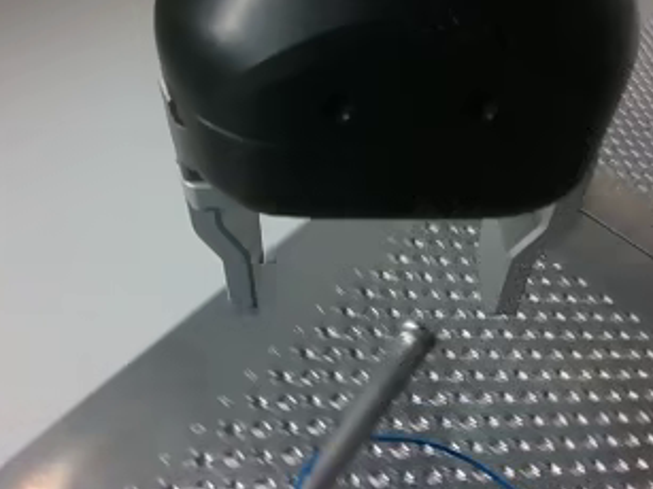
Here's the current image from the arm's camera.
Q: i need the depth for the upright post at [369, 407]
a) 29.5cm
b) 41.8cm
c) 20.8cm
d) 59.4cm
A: c
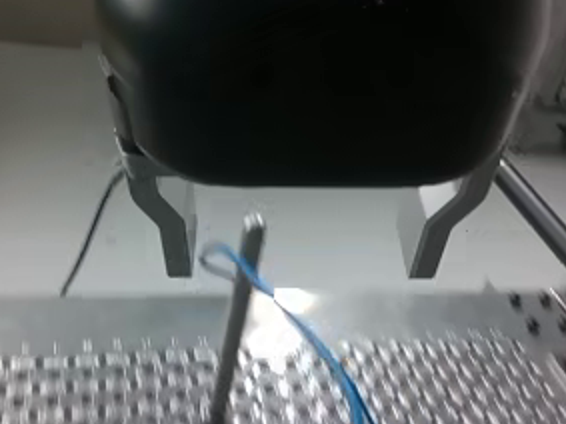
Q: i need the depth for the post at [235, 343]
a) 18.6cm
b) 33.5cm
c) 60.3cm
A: b
